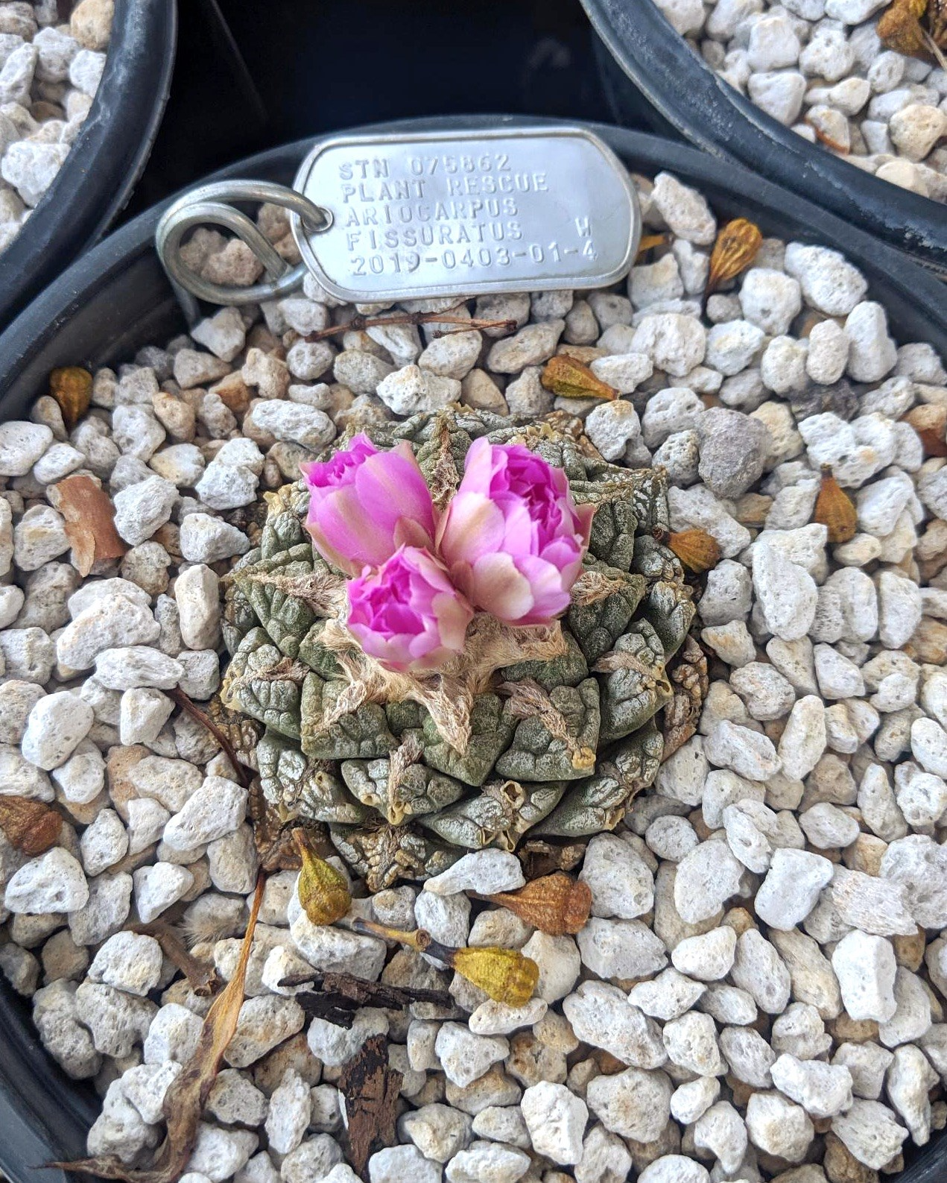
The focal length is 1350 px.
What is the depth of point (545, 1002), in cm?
18.3
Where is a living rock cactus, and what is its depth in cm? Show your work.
Pixel: (472, 713)
Edges: (249, 759), (688, 590)
Apparent span = sqrt((688 - 249)^2 + (759 - 590)^2) = 470 px
Physical span: about 6.5 cm
Depth = focal length * physical span / apparent span = 1350 * 6.5 / 470 = 18.7 cm
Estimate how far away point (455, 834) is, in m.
0.184
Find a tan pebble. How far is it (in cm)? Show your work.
Pixel: (121, 775)
Edges: (118, 815), (132, 745)
Apparent span = sqrt((132 - 118)^2 + (815 - 745)^2) = 71 px
Physical span: about 1.0 cm
Depth = focal length * physical span / apparent span = 1350 * 1.0 / 71 = 19.0 cm
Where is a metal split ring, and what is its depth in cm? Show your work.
Pixel: (245, 229)
Edges: (160, 258), (330, 215)
Apparent span = sqrt((330 - 160)^2 + (258 - 215)^2) = 175 px
Physical span: about 2.8 cm
Depth = focal length * physical span / apparent span = 1350 * 2.8 / 175 = 21.6 cm
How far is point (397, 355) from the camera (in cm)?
22.8
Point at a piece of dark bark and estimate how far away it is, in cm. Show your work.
Pixel: (356, 997)
Edges: (279, 983), (453, 999)
Apparent span = sqrt((453 - 279)^2 + (999 - 983)^2) = 175 px
Physical span: about 2.4 cm
Depth = focal length * physical span / apparent span = 1350 * 2.4 / 175 = 18.5 cm
